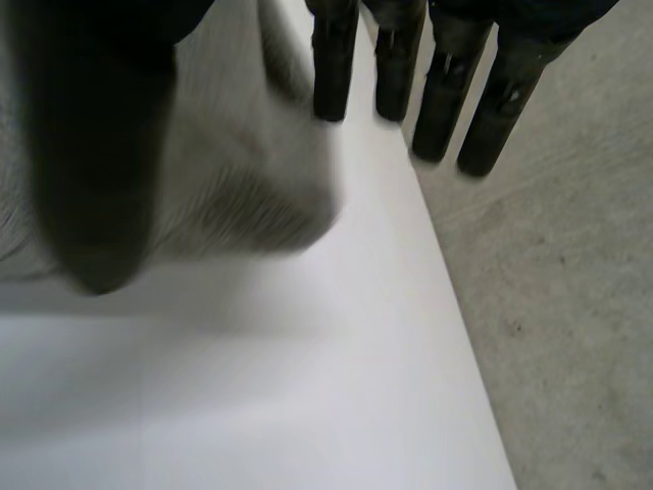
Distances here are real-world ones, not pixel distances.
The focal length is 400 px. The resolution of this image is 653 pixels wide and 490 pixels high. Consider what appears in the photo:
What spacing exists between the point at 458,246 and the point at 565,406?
27.6 centimetres

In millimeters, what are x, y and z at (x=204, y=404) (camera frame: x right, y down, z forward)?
(-71, 98, 240)

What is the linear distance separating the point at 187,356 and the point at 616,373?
547 mm

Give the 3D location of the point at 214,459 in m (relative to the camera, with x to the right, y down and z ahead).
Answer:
(-0.063, 0.127, 0.232)

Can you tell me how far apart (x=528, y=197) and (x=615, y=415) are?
0.318m

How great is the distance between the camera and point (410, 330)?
0.491 meters

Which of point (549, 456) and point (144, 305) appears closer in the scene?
point (144, 305)

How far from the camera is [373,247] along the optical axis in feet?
1.642

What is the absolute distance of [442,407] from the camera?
1.572 feet

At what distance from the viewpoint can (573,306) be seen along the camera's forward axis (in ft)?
1.835

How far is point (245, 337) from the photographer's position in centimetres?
28.4

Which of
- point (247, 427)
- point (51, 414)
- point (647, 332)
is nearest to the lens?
point (51, 414)

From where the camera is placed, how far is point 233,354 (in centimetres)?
27.0

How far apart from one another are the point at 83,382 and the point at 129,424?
0.105 ft

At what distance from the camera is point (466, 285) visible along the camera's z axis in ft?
2.167

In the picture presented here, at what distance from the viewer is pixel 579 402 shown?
0.536 metres

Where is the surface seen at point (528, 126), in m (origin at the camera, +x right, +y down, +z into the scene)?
(0.330, -0.186, 0.642)

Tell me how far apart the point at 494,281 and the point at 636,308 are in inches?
7.14

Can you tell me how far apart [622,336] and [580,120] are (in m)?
0.313

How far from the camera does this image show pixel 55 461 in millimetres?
179

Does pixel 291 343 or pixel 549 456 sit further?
pixel 549 456

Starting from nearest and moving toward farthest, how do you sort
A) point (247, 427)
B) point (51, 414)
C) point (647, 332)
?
point (51, 414), point (247, 427), point (647, 332)

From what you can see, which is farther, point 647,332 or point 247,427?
point 647,332
